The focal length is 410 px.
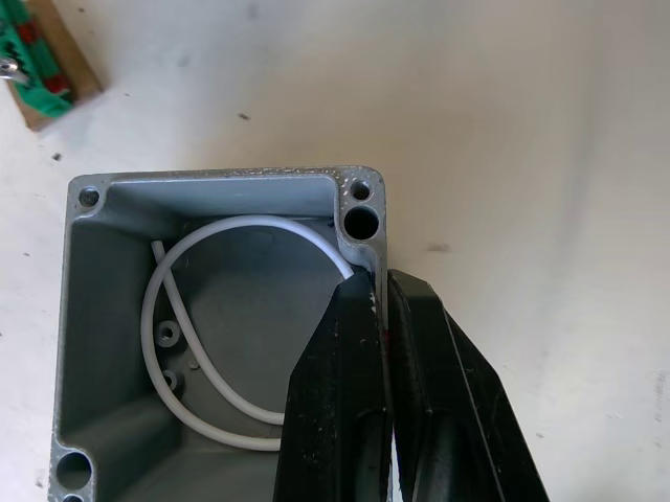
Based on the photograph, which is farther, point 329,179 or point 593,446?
point 593,446

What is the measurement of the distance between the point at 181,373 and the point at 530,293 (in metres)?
0.103

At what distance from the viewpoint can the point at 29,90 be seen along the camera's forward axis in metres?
0.128

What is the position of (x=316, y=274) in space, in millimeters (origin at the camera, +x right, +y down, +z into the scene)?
(-5, 7, 116)

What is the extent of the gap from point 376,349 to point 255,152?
8.5 centimetres

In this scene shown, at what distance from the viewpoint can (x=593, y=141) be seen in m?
0.122

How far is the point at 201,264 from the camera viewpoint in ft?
0.396

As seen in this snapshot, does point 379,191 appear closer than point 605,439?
Yes

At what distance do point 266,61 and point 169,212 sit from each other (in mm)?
62

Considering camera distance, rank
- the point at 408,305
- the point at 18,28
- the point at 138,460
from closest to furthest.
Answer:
1. the point at 408,305
2. the point at 138,460
3. the point at 18,28

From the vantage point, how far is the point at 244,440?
111 mm

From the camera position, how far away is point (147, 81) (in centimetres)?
13.9

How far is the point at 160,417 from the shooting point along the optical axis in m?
0.111

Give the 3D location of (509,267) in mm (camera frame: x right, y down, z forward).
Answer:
(51, 5, 119)

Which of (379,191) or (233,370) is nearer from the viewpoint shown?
(379,191)

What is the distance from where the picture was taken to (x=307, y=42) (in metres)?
0.135

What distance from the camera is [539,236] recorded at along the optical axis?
120 mm

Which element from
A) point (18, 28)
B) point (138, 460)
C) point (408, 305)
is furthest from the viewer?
point (18, 28)

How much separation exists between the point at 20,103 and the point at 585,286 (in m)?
0.190

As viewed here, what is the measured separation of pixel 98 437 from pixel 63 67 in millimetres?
121

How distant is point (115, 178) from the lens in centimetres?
9.2

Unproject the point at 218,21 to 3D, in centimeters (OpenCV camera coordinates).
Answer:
(-4.0, -7.9, 14.0)

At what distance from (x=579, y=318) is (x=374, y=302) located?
0.073 meters
